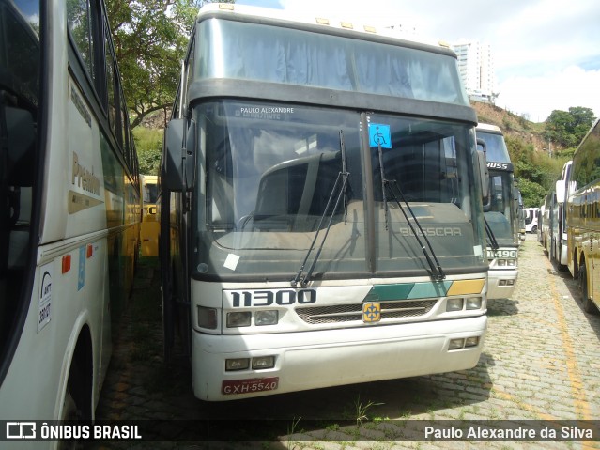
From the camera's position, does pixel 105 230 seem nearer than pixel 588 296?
Yes

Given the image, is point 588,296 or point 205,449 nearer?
point 205,449

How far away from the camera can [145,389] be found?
4.89 m

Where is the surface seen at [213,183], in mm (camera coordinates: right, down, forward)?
(-640, -306, 3593)

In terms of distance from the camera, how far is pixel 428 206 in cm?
415

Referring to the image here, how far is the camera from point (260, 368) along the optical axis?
11.6 feet

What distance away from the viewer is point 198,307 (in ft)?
11.6

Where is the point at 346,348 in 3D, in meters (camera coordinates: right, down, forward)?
(0.35, 0.94, 3.71)

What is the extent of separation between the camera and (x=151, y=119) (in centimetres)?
5936

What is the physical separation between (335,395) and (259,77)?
3006mm

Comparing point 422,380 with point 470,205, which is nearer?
point 470,205

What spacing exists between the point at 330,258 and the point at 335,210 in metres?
0.37

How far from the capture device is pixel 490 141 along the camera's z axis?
9.54 meters

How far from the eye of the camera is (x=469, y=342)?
4.19 metres

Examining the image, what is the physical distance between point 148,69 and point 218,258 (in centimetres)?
1203

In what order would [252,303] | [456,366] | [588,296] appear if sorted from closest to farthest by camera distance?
[252,303]
[456,366]
[588,296]

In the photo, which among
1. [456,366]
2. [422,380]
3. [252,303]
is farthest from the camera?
[422,380]

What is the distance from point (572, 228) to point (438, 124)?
7860mm

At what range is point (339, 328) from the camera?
3.74 meters

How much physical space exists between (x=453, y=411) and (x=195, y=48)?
12.9ft

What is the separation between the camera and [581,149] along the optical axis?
34.4 ft

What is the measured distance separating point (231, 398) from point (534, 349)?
15.7ft

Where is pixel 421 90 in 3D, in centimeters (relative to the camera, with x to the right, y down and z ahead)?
(108, -120, 433)
